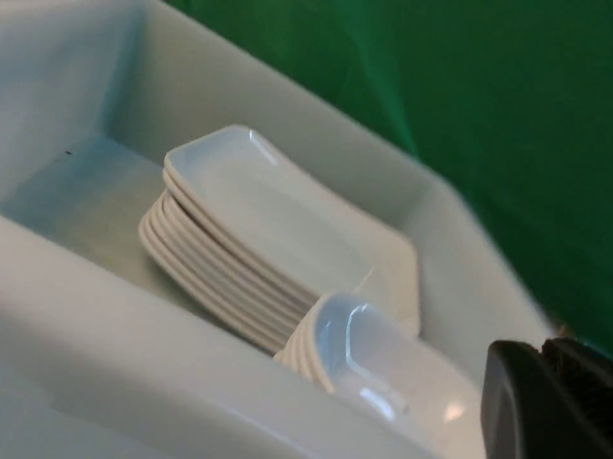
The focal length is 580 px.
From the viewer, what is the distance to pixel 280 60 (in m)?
0.616

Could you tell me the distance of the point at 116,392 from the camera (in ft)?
0.457

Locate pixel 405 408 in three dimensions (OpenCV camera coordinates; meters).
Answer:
(0.053, 0.097, 0.309)

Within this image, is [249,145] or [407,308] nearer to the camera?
[407,308]

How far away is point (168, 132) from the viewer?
61.5cm

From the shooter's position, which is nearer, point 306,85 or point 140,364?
point 140,364

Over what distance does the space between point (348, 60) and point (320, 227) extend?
200mm

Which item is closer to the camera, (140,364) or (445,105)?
(140,364)

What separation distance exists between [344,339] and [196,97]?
15.25 inches

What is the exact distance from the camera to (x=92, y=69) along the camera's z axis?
0.512m

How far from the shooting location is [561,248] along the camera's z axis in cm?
69.8

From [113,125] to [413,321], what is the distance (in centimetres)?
38.2

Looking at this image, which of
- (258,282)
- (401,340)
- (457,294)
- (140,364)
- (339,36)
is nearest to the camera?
(140,364)

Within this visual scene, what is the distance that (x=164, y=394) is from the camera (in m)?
0.139

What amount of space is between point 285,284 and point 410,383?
11.7cm

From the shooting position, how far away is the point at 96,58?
50.8 centimetres

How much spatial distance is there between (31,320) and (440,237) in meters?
0.467

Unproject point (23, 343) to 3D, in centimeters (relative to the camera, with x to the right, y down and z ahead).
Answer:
(-6.7, 2.7, 13.7)

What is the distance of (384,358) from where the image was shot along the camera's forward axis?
320 millimetres

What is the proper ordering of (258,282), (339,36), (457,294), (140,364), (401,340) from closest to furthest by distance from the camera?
1. (140,364)
2. (401,340)
3. (258,282)
4. (457,294)
5. (339,36)

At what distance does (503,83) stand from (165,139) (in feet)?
1.199

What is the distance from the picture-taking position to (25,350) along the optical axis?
0.453 feet

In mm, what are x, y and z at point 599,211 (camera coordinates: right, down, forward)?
(344, -21, 677)
